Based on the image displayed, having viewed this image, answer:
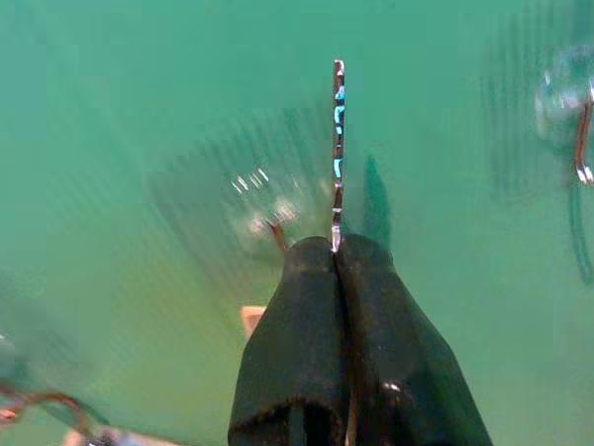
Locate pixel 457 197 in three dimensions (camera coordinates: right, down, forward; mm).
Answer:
(50, -8, 124)

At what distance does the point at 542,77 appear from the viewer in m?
0.109

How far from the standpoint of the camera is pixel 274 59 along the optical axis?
0.098 m

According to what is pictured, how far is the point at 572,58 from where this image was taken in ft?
0.350

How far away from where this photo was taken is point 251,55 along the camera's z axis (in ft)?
0.318

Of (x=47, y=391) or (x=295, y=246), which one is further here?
(x=47, y=391)

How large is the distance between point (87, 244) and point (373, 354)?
91 mm

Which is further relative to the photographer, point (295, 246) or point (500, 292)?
point (500, 292)

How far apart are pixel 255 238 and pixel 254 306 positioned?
0.090 ft

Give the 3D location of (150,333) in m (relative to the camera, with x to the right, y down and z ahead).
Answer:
(-0.049, 0.037, 0.135)

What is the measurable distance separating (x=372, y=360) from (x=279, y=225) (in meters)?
0.065

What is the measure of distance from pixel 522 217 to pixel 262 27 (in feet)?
0.329

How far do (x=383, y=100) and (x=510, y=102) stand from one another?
3.8 centimetres

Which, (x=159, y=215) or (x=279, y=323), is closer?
(x=279, y=323)

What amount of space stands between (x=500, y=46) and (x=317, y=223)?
0.069 metres

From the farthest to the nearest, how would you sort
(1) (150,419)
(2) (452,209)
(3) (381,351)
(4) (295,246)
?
(1) (150,419) → (2) (452,209) → (4) (295,246) → (3) (381,351)

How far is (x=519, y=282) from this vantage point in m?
0.144

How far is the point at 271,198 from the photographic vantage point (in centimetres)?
11.7

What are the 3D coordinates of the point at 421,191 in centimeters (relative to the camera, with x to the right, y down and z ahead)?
(3.8, -1.0, 12.2)

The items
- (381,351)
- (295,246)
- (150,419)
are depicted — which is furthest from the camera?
(150,419)

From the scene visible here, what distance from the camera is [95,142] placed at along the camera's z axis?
0.102 metres

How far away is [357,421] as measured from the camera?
0.208 ft

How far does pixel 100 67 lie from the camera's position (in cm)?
9.3
